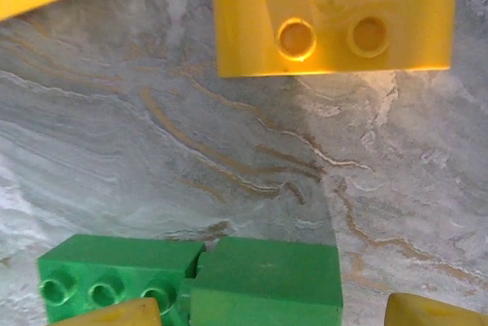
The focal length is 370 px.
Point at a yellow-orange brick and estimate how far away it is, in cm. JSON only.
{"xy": [334, 10], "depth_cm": 8.1}
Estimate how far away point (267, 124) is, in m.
0.110
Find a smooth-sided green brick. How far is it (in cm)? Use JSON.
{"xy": [268, 315], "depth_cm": 8.9}
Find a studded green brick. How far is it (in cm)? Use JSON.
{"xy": [109, 278], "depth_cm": 10.7}
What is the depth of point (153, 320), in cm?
8.9
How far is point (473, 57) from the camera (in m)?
0.098
